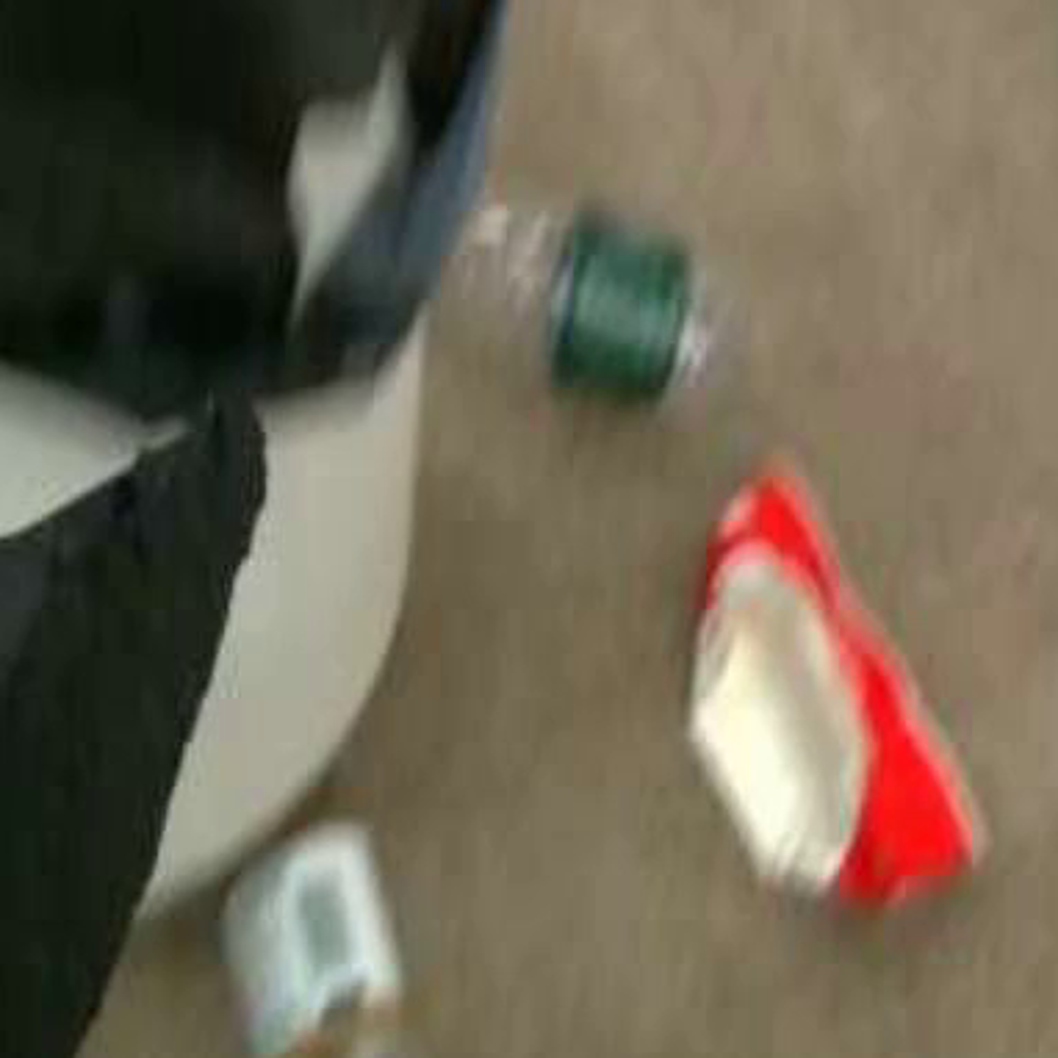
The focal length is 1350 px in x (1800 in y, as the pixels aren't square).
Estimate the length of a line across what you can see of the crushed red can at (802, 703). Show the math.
Actual size ≈ 9.8 cm
Opposite edges: (702, 754), (895, 657)
Size in the image = √((895 − 702)² + (754 − 657)²) = 216 px
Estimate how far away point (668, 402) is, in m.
0.66
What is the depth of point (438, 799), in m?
0.53
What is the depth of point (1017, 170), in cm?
85.1
